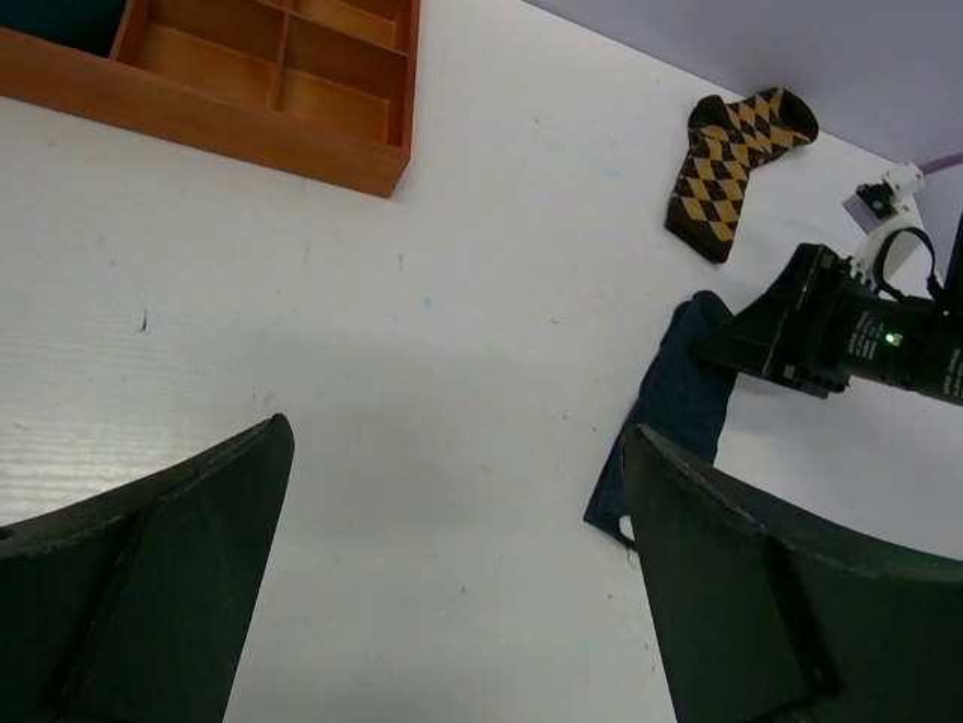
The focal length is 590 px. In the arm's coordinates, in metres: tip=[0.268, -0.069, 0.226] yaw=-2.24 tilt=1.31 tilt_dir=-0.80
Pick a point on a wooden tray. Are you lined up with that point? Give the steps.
Wooden tray: at (298, 86)
Spot straight below the gripper: (300, 531)
Error right in the picture ≈ -0.044 m
Error up in the picture ≈ 0.306 m
Picture right, in the arm's axes = (cos(yaw), sin(yaw)) = (cos(-2.24), sin(-2.24)) = (-0.620, -0.784)
Picture up, in the arm's axes = (-sin(yaw), cos(yaw)) = (0.784, -0.620)
Move = error right · picture right + error up · picture up = -0.044 · (-0.620, -0.784) + 0.306 · (0.784, -0.620) = (0.267, -0.155) m
Goal = tip + move = (0.268, -0.069) + (0.267, -0.155) = (0.535, -0.224) m
Length of the move = √(0.267² + (-0.155)²) = 0.309 m
Lined up (within 0.02 m)? 0.309 ≥ 0.02, so no
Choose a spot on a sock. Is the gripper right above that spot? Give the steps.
Sock: at (683, 392)
Spot straight below the gripper: (300, 531)
Error right in the picture ≈ 0.283 m
Error up in the picture ≈ 0.126 m
Picture right, in the arm's axes = (cos(yaw), sin(yaw)) = (cos(-2.24), sin(-2.24)) = (-0.620, -0.784)
Picture up, in the arm's axes = (-sin(yaw), cos(yaw)) = (0.784, -0.620)
Move = error right · picture right + error up · picture up = 0.283 · (-0.620, -0.784) + 0.126 · (0.784, -0.620) = (-0.077, -0.300) m
Goal = tip + move = (0.268, -0.069) + (-0.077, -0.300) = (0.191, -0.369) m
Length of the move = √((-0.077)² + (-0.300)²) = 0.310 m
Lined up (within 0.02 m)? 0.310 ≥ 0.02, so no
